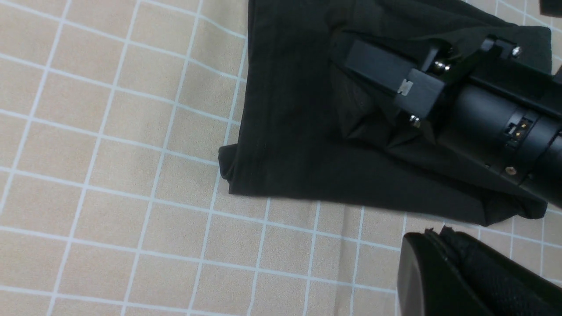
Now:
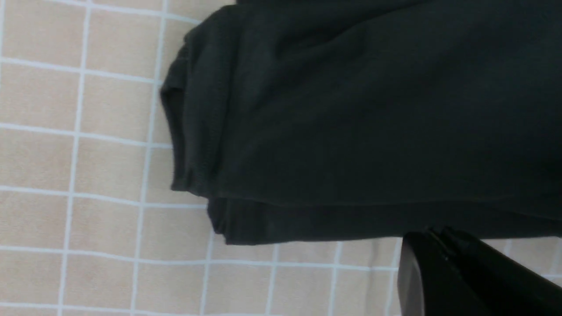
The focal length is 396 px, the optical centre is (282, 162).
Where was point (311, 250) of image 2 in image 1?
[296, 214]
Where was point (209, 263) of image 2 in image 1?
[212, 213]
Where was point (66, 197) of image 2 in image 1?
[100, 135]
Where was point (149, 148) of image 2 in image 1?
[178, 107]
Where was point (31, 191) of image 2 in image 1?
[71, 125]
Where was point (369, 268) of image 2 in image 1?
[342, 237]
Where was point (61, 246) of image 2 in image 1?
[85, 178]
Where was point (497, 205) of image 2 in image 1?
[435, 185]
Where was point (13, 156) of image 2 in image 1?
[63, 94]
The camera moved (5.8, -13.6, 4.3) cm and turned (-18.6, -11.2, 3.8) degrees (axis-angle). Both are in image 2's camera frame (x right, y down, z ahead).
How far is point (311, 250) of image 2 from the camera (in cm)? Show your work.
In image 1: (296, 214)
Lens distortion: small
With the camera's turn undone = (296, 214) rotated by (18.6, 11.2, -3.8) degrees = (375, 80)
Shift in y = 80 − 250 = -170 px
Pixels from centre = 80 − 162 = -82 px
Depth = (focal length × move down − pixels from centre × move ahead) / shift = (396 × (-13.6) − (-82) × 4.3) / (-170) = (-5385.6 − (-352.6)) / (-170) = -5033 / (-170) = 29.6 cm
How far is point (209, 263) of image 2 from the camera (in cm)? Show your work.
In image 1: (212, 213)
Lens distortion: small
With the camera's turn undone = (212, 213) rotated by (18.6, 11.2, -3.8) degrees = (290, 85)
Shift in y = 85 − 263 = -178 px
Pixels from centre = 85 − 162 = -77 px
Depth = (focal length × move down − pixels from centre × move ahead) / shift = (396 × (-13.6) − (-77) × 4.3) / (-178) = (-5385.6 − (-331.1)) / (-178) = -5054.5 / (-178) = 28.4 cm
